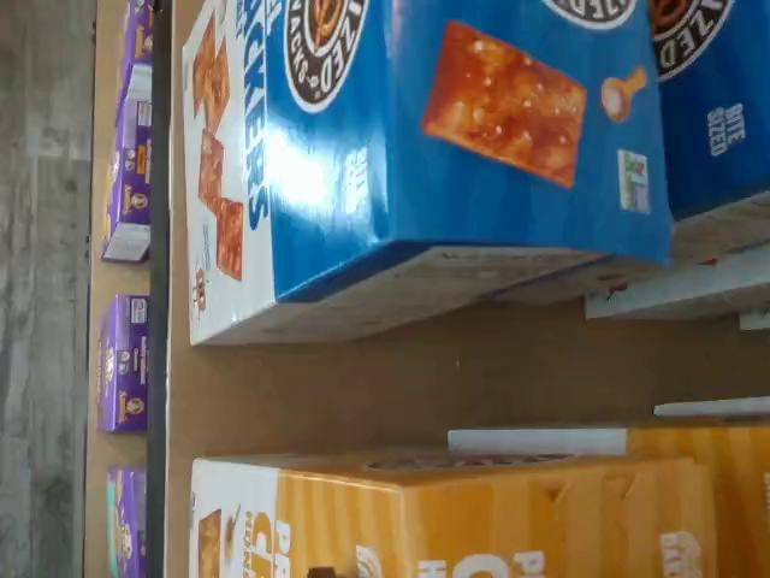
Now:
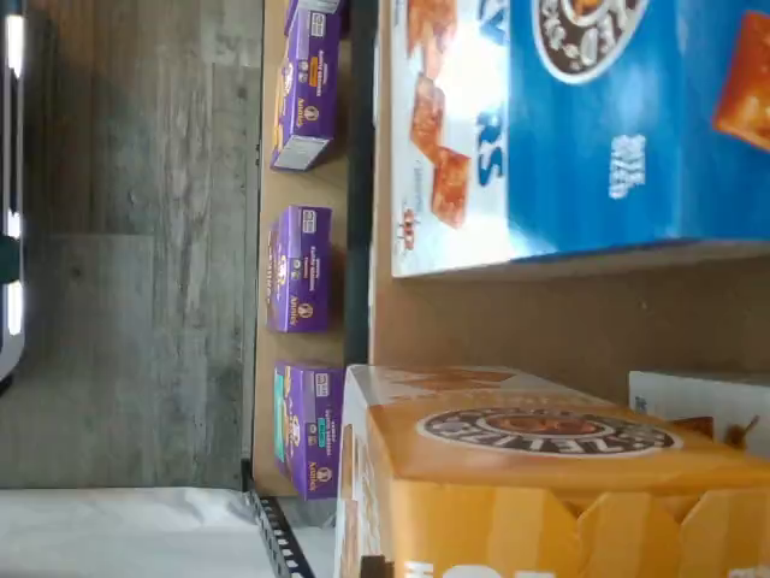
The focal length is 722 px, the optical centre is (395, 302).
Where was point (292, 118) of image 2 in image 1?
[119, 206]
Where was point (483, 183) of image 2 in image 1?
[253, 226]
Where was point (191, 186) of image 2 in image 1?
[13, 282]
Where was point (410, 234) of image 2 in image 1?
[202, 294]
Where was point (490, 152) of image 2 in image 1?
[257, 193]
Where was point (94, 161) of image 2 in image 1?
out of view
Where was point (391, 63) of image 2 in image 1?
[184, 126]
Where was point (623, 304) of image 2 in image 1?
[437, 363]
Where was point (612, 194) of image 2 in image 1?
[347, 211]
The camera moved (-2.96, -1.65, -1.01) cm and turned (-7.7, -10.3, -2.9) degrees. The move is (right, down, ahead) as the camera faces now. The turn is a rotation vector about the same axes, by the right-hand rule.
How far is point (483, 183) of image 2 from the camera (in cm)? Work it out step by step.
Same point in image 1: (253, 226)
Lens distortion: small
With the camera's turn undone = (253, 226) rotated by (7.7, 10.3, 2.9) degrees = (389, 124)
Disparity in x = 389 − 483 = -94 px
Pixels from centre = 389 − 395 = -6 px
Depth = (focal length × move right − pixels from centre × move ahead) / disparity = (722 × (-2.96) − (-6) × (-1.01)) / (-94) = (-2137.12 − 6.06) / (-94) = -2143.18 / (-94) = 22.8 cm
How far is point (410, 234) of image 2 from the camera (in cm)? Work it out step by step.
Same point in image 1: (202, 294)
Lens distortion: small
With the camera's turn undone = (202, 294) rotated by (7.7, 10.3, 2.9) degrees = (338, 191)
Disparity in x = 338 − 410 = -72 px
Pixels from centre = 338 − 395 = -57 px
Depth = (focal length × move right − pixels from centre × move ahead) / disparity = (722 × (-2.96) − (-57) × (-1.01)) / (-72) = (-2137.12 − 57.57) / (-72) = -2194.69 / (-72) = 30.5 cm
